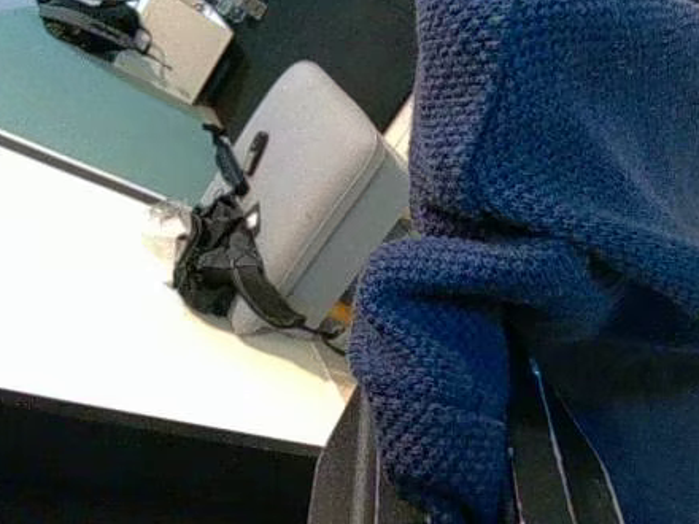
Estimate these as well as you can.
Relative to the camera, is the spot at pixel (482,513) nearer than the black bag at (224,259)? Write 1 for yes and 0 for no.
1
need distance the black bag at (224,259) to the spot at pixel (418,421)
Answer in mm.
Straight line: 1326 mm.
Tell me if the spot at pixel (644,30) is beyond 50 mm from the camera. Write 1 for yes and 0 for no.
1
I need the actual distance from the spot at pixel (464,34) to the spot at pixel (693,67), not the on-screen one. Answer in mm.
approx 38 mm
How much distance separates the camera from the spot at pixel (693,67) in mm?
Looks like 85 mm.
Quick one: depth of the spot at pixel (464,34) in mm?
The spot at pixel (464,34) sits about 71 mm away.
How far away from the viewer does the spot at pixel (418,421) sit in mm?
Around 68 mm.
